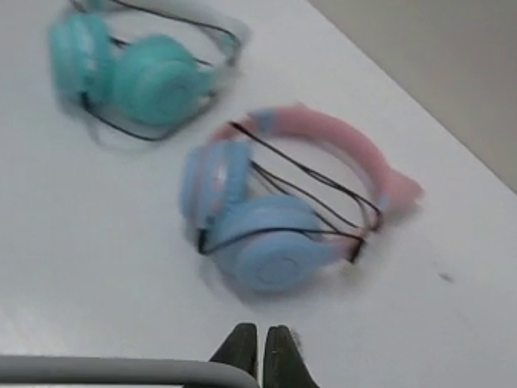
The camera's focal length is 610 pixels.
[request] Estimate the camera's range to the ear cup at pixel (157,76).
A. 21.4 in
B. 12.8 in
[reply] A. 21.4 in
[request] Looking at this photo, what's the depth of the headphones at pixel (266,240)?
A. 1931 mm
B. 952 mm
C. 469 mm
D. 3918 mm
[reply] C. 469 mm
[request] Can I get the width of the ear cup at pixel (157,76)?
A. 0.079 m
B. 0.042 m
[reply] A. 0.079 m
